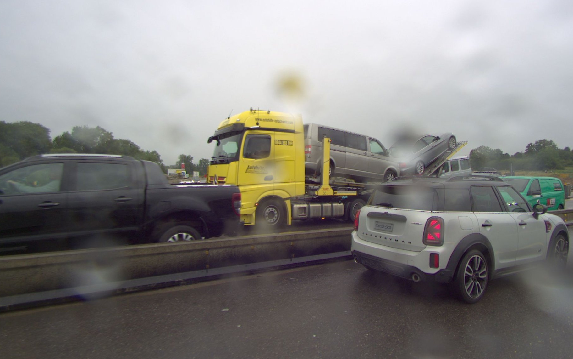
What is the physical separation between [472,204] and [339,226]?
1819 millimetres

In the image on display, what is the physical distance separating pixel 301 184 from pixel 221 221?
4709 millimetres

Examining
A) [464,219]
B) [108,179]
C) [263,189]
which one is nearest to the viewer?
[464,219]

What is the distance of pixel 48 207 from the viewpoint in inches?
167

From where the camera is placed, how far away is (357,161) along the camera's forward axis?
11403 mm

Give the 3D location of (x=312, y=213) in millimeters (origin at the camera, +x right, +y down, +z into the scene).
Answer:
(877, 1109, 10356)

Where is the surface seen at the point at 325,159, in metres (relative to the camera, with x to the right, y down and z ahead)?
(1.38, -0.68, 10.81)

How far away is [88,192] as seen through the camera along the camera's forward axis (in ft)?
14.7

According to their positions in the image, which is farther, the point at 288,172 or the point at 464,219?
the point at 288,172

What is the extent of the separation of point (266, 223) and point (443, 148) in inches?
396

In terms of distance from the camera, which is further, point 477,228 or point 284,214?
point 284,214

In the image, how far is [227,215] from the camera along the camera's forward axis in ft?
18.8

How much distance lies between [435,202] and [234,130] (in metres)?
8.30

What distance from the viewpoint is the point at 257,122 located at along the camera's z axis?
9518 mm

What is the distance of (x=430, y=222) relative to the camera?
11.8 feet

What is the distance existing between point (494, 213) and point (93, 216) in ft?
18.8

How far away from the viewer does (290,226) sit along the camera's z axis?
9.84 meters

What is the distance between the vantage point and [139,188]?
16.0ft

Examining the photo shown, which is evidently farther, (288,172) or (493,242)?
(288,172)

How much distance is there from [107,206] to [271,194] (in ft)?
18.0

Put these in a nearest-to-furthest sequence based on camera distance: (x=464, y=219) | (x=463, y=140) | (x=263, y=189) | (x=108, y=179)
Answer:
1. (x=464, y=219)
2. (x=108, y=179)
3. (x=263, y=189)
4. (x=463, y=140)

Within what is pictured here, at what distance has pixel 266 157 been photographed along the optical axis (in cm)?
950

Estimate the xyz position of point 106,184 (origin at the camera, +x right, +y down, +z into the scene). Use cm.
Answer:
(-271, 7, 468)
